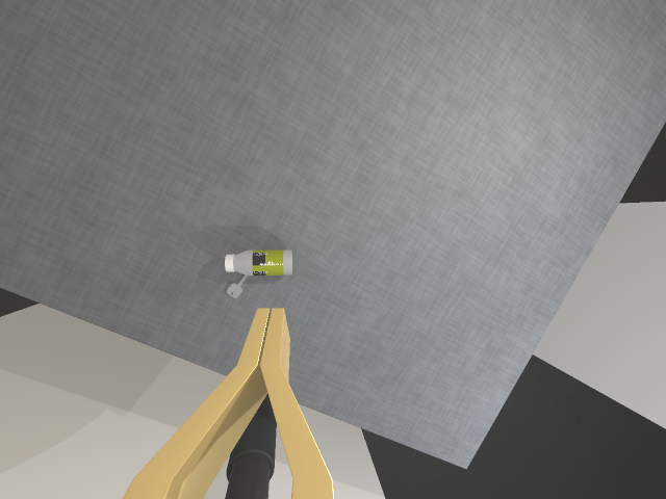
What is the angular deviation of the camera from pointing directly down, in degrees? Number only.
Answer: 12
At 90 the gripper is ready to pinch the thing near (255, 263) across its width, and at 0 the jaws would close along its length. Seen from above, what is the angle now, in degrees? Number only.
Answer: 1
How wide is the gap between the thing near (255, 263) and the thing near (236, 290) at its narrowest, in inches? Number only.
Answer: 0.4
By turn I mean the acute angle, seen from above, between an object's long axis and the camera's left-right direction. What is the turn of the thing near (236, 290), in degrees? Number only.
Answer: 51
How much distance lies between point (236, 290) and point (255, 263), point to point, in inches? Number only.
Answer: 3.1
